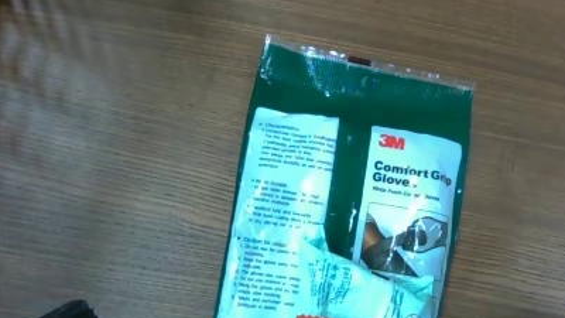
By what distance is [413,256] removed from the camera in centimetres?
25.6

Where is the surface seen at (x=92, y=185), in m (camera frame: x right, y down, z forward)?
(-0.108, 0.016, 0.278)

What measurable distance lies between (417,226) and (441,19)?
0.144 m

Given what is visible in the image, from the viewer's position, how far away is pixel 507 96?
29.2 cm

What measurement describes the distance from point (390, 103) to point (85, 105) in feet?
0.598

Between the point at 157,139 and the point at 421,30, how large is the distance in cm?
18.3

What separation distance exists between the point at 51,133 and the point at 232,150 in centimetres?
10.3

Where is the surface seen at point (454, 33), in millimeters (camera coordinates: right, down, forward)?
(116, -85, 299)

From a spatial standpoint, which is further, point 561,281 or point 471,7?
point 471,7

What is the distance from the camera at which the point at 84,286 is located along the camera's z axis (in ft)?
0.880

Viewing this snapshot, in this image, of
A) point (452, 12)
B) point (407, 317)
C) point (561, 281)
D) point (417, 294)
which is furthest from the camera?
point (452, 12)

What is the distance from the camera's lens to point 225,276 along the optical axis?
0.855ft

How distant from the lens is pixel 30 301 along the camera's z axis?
0.874 ft

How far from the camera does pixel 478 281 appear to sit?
10.66 inches

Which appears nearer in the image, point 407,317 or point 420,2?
point 407,317

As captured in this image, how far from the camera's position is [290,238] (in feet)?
0.853

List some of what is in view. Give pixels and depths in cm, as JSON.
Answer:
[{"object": "green glove packet", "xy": [352, 191], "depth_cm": 26.5}]

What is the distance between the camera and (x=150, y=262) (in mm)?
271
